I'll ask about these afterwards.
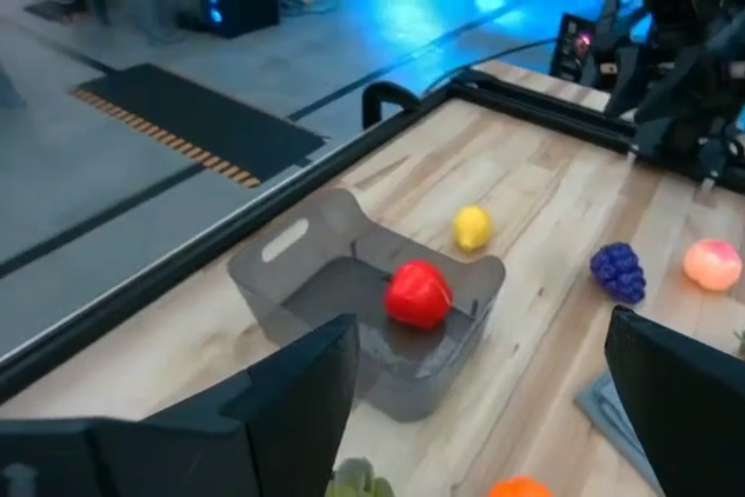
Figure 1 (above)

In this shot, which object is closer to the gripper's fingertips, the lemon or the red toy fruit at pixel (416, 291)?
red toy fruit

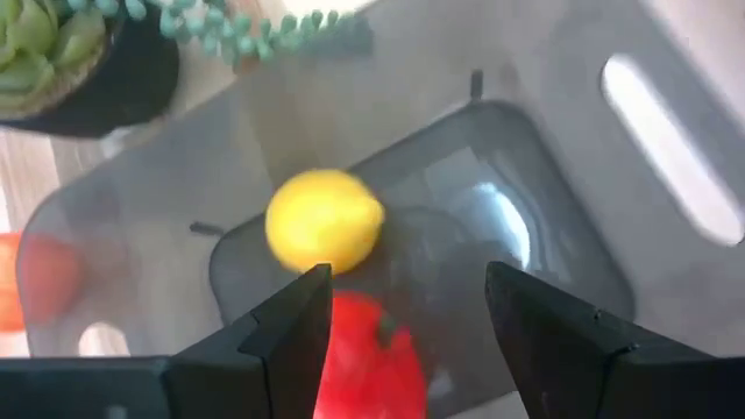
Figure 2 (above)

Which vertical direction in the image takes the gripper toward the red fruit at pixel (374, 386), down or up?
down

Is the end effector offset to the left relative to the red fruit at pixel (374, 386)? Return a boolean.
False

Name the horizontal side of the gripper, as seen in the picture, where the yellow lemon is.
left

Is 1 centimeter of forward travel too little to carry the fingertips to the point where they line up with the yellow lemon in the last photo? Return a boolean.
True

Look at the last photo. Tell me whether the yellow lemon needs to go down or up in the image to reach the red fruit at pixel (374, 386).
down

